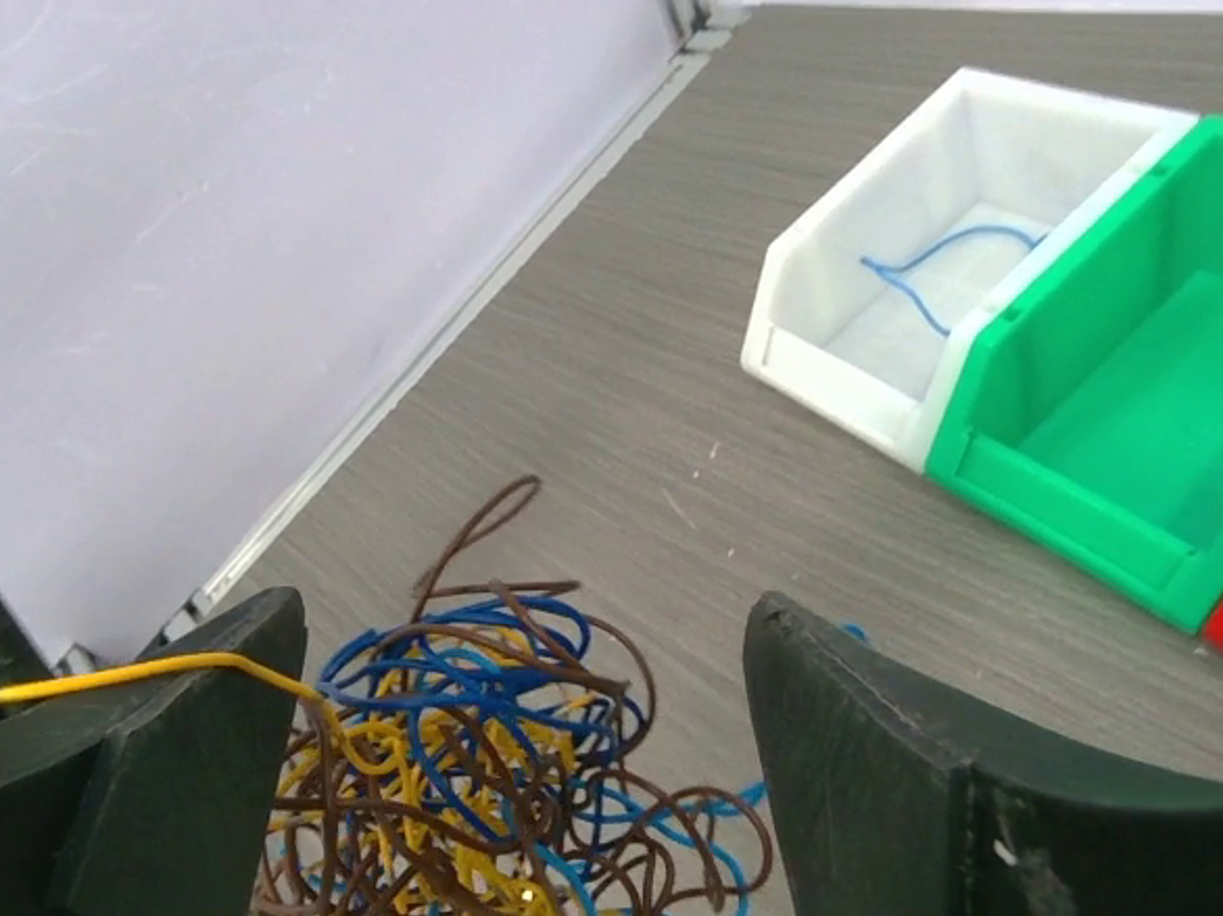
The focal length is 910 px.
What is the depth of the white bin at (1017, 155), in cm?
42.2
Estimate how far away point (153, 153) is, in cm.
56.9
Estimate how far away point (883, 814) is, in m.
0.091
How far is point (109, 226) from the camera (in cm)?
57.1
